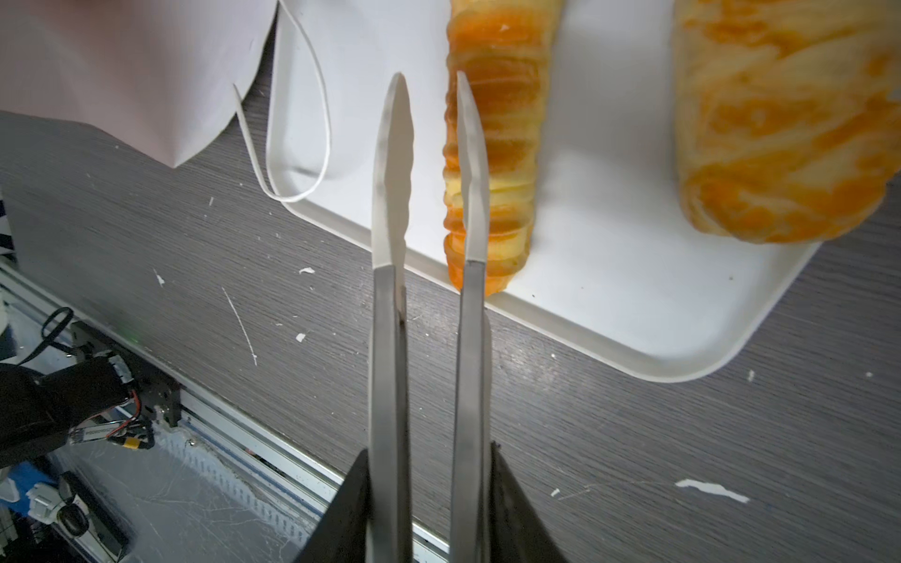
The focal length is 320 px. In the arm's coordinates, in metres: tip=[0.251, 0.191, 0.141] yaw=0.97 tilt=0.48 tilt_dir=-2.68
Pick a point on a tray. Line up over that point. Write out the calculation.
Tray: pixel (655, 296)
Spot straight below the gripper: (426, 465)
Gap right in the image ≈ 0.079 m
Gap up in the image ≈ 0.025 m
Image right, in the arm's axes = (cos(yaw), sin(yaw)) = (cos(0.97), sin(0.97)) = (0.565, 0.825)
Image up, in the arm's axes = (-sin(yaw), cos(yaw)) = (-0.825, 0.565)
Move = gap right × image right + gap up × image up = 0.079 × (0.565, 0.825) + 0.025 × (-0.825, 0.565) = (0.024, 0.079) m
New position = tip + move = (0.251, 0.191) + (0.024, 0.079) = (0.275, 0.270) m
Length of the move = √(0.024² + 0.079²) = 0.083 m
Lined up before moving (within 0.02 m)? 0.083 ≥ 0.02, so no
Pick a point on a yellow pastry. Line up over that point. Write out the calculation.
Yellow pastry: pixel (790, 69)
Spot straight below the gripper: (426, 465)
Gap right in the image ≈ 0.095 m
Gap up in the image ≈ 0.111 m
Image right, in the arm's axes = (cos(yaw), sin(yaw)) = (cos(0.97), sin(0.97)) = (0.565, 0.825)
Image up, in the arm's axes = (-sin(yaw), cos(yaw)) = (-0.825, 0.565)
Move = gap right × image right + gap up × image up = 0.095 × (0.565, 0.825) + 0.111 × (-0.825, 0.565) = (-0.038, 0.141) m
New position = tip + move = (0.251, 0.191) + (-0.038, 0.141) = (0.213, 0.332) m
Length of the move = √((-0.038)² + 0.141²) = 0.146 m
Lined up before moving (within 0.02 m)? 0.146 ≥ 0.02, so no
